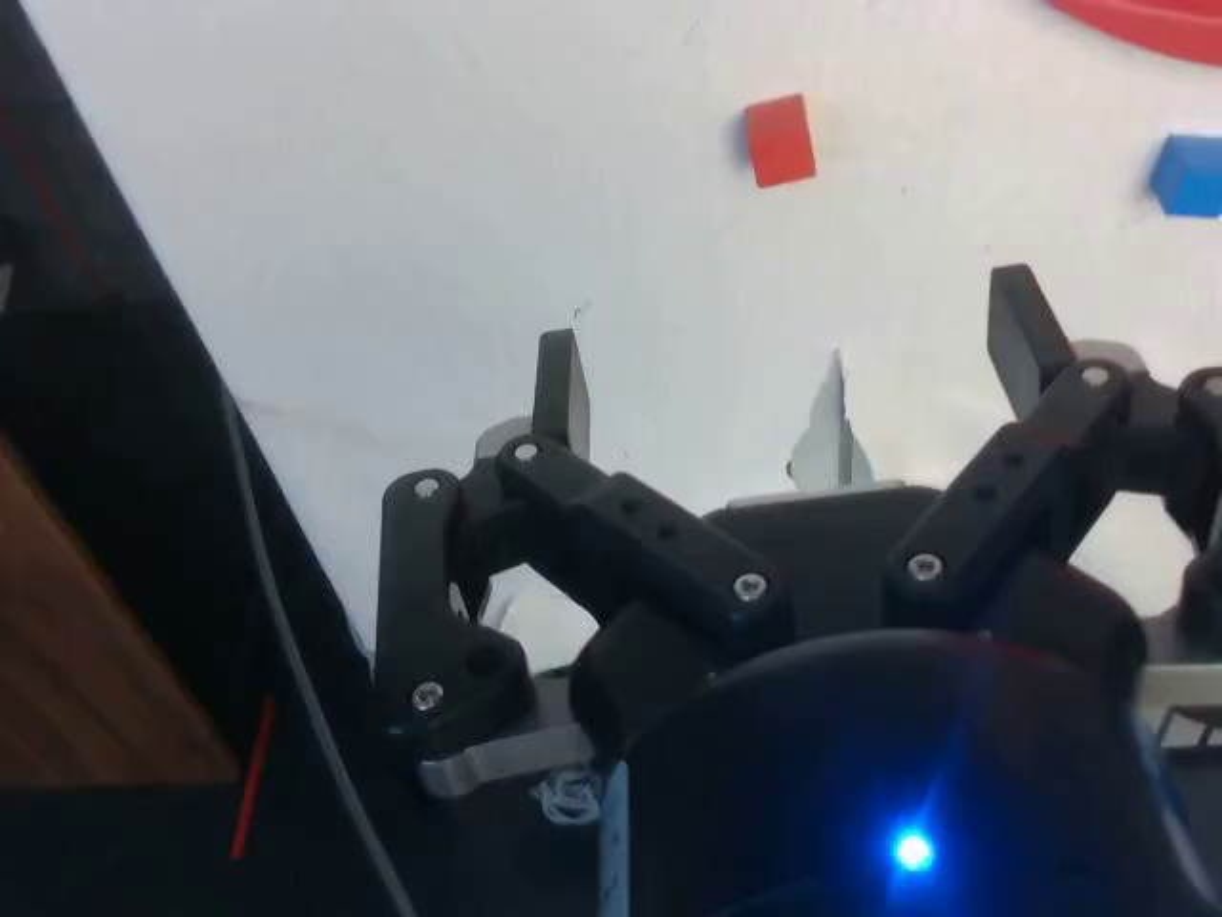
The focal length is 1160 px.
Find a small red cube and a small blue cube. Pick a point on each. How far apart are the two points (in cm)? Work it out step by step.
Small red cube: pixel (781, 140), depth ≈ 55.6 cm
Small blue cube: pixel (1188, 176), depth ≈ 57.1 cm
Difference across the image ≈ 20.0 cm
Depth difference = 57.1 − 55.6 = 1.5 cm
Distance = √(difference across the image² + depth difference²) = √(20.0² + 1.5²) = 20.1 cm
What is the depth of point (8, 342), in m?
1.532
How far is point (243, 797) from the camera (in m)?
1.144
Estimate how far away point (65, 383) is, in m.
1.499
